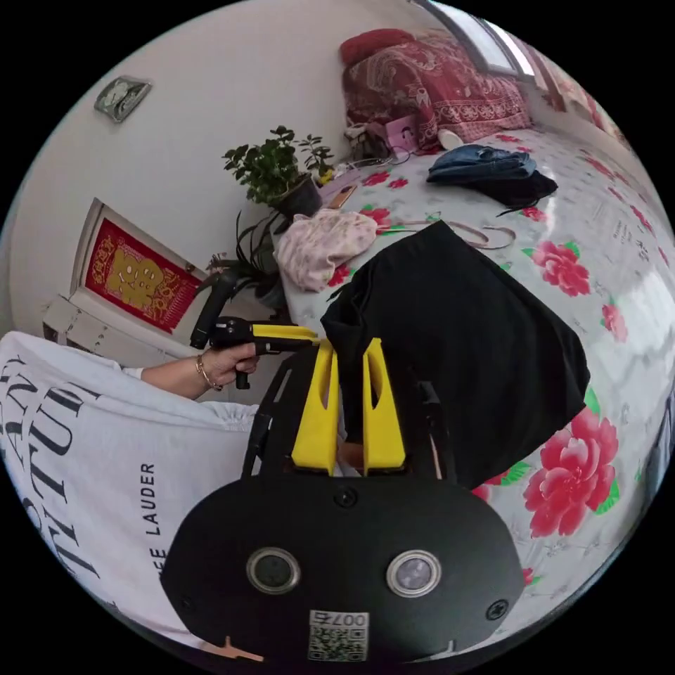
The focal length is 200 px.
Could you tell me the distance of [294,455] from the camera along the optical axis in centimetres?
6.1

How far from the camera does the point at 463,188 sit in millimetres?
419

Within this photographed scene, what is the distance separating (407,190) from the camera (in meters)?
0.539

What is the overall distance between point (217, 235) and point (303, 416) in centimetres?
176.7

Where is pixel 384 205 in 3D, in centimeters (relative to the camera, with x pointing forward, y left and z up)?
(56.0, -15.1, 47.6)

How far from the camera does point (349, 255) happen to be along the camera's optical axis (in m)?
0.479

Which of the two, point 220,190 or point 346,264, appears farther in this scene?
point 220,190

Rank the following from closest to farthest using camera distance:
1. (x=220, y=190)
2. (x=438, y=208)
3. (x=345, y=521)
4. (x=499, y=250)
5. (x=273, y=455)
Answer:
(x=345, y=521) → (x=273, y=455) → (x=499, y=250) → (x=438, y=208) → (x=220, y=190)

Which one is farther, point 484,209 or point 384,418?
point 484,209

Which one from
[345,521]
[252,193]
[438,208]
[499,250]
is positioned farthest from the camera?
[252,193]

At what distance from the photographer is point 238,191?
3.449ft

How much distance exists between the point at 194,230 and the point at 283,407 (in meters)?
1.753

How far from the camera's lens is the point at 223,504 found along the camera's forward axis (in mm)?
40

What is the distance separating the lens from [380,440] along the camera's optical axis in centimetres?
6.5

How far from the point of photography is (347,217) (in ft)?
1.622

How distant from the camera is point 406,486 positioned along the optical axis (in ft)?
0.150

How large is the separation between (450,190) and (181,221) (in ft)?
5.462

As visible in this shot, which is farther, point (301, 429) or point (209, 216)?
point (209, 216)

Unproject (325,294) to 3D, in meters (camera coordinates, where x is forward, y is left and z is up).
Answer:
(0.515, 0.038, 0.138)

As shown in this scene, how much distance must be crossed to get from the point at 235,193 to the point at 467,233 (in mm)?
1506

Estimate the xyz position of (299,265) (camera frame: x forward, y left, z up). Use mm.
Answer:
(543, 118, 237)

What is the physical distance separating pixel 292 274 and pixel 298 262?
4.2cm

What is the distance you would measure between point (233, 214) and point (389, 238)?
1368 millimetres
